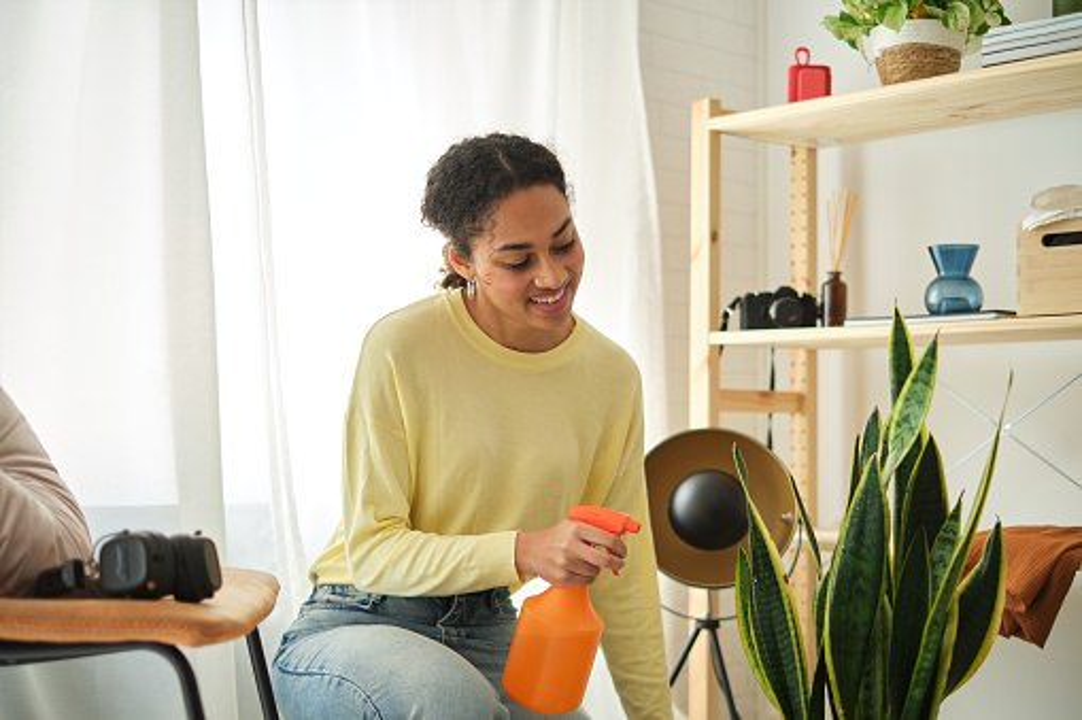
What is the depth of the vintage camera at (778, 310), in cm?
248.2
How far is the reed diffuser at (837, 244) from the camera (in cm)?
247.7
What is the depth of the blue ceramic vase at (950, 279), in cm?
226.0
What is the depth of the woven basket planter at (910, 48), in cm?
225.6
